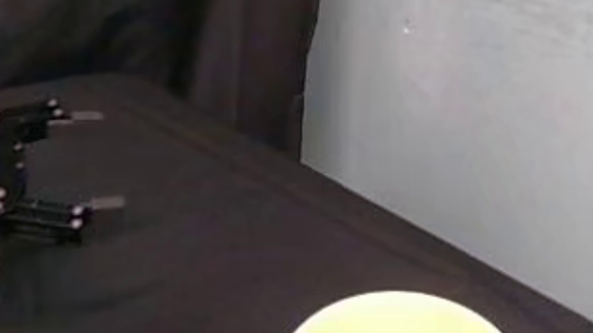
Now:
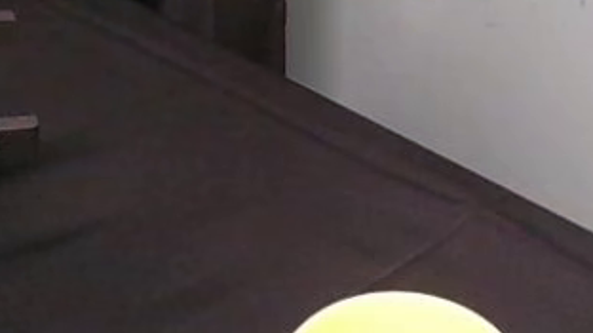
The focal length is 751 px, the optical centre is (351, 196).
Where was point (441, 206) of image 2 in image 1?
[439, 280]
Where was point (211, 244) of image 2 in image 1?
[248, 306]
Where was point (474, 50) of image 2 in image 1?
[469, 143]
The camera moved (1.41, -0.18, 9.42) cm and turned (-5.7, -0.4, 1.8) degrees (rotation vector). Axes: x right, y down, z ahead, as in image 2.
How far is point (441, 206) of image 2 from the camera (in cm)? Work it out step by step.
Match in image 1: (439, 280)
Lens distortion: small
With the camera's turn undone = (439, 280) rotated by (5.7, 0.4, -1.8) degrees = (445, 202)
Parallax in x = 445 - 441 = 4 px, too small to triangulate
Estimated depth ~ 48.2 cm
